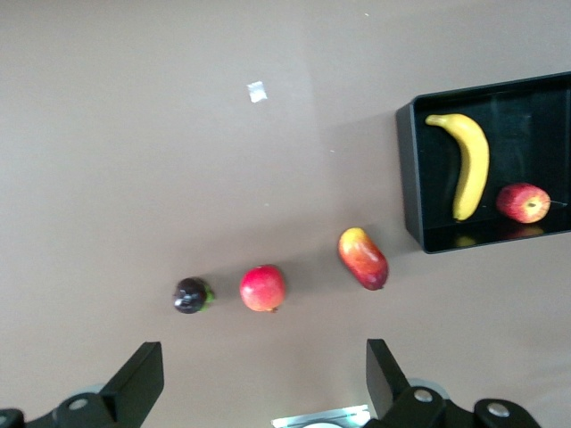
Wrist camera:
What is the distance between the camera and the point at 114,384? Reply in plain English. The camera is 11.5 cm from the point at 114,384.
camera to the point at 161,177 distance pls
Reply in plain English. Close to 60.5 cm.
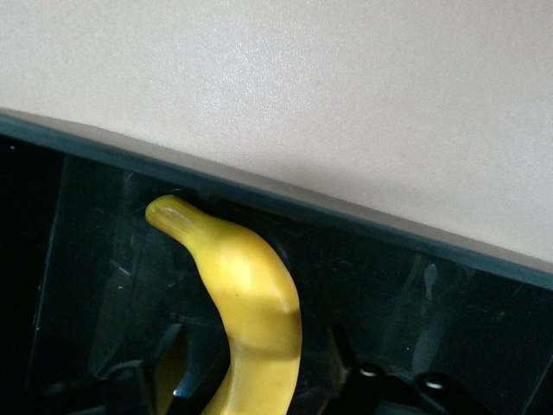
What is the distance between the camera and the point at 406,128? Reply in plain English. The camera is 17.0 cm from the point at 406,128.
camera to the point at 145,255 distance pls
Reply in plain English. Close to 17.5 cm.
